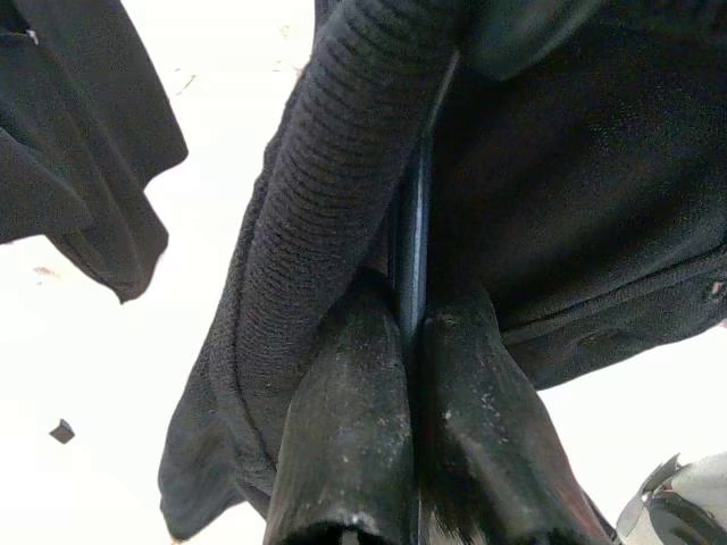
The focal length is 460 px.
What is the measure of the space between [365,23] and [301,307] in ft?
0.134

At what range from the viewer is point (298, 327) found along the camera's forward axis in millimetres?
76

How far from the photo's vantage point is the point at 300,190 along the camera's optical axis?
0.061 metres

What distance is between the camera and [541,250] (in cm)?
9.6

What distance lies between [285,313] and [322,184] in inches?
0.93

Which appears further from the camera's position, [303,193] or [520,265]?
[520,265]

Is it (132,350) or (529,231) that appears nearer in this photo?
(529,231)

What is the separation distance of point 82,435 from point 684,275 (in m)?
0.881

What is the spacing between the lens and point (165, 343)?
2.690 ft

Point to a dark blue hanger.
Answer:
(411,227)

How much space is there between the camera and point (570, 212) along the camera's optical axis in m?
0.089

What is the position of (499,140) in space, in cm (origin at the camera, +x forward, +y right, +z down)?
(8.4, 2.5, -2.5)

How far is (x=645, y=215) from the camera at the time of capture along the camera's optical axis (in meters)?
0.087

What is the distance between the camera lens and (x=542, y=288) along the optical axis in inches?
4.06

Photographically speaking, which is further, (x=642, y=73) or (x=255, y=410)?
(x=255, y=410)

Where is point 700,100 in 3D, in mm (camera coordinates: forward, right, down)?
(73, 54, -28)

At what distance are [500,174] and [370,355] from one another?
47mm

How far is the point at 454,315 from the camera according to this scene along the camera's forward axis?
0.072m
